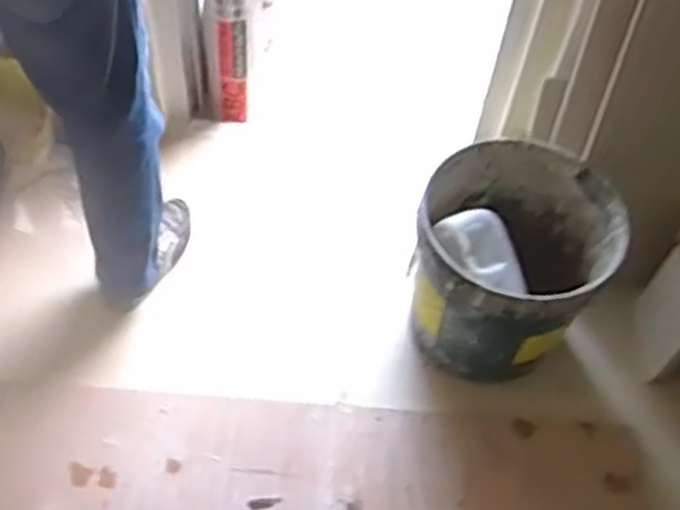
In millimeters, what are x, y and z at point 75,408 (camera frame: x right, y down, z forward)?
(-446, 259, 1352)

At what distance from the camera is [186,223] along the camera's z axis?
1571 millimetres

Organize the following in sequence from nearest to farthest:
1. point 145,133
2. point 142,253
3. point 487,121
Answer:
point 145,133 < point 142,253 < point 487,121

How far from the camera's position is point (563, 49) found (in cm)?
143.7

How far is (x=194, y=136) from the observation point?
1787 mm

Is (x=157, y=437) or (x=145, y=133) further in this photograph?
(x=157, y=437)

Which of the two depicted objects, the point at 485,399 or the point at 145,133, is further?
the point at 485,399

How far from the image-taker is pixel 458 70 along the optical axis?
197.4 cm

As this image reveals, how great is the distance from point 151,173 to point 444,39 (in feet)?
3.450

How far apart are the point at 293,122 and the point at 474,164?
1.693ft

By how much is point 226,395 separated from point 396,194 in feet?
2.046

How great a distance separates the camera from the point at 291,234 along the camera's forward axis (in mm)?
1734

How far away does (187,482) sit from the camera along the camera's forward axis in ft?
4.339

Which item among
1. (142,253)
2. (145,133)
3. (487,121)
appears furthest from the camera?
(487,121)

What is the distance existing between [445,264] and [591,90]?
1.401ft

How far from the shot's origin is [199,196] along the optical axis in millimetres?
1700

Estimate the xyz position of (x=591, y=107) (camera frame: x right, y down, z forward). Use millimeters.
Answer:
(422, -250, 1419)

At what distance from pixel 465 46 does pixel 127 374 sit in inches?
46.88

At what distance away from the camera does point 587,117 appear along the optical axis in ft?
4.672

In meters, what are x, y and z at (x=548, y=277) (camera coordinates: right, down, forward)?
(0.365, 0.039, 1.478)

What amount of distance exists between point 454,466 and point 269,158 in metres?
0.773

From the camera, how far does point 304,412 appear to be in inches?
55.02

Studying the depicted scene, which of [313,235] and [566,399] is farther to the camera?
[313,235]
